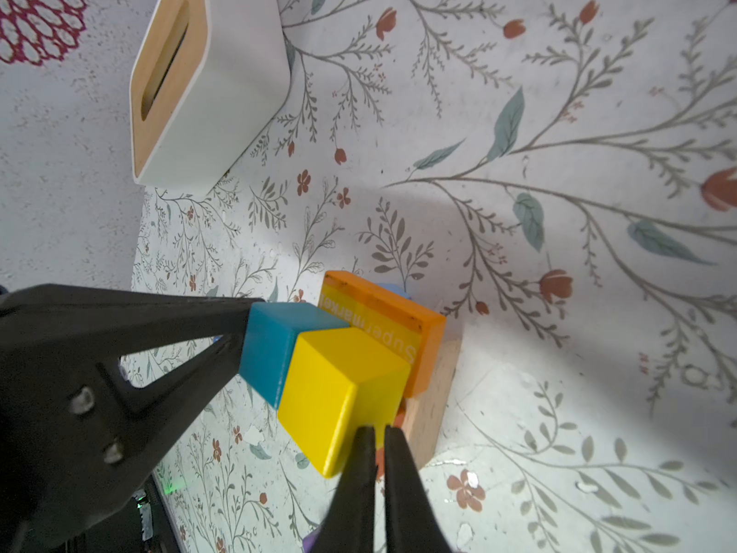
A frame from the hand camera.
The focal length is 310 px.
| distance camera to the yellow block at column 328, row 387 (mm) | 93 |
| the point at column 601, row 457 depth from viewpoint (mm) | 107 |
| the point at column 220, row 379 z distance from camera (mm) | 131 |
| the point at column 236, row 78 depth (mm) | 212 |
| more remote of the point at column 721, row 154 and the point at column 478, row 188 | point at column 478, row 188 |
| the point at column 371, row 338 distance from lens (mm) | 120 |
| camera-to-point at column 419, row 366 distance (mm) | 108 |
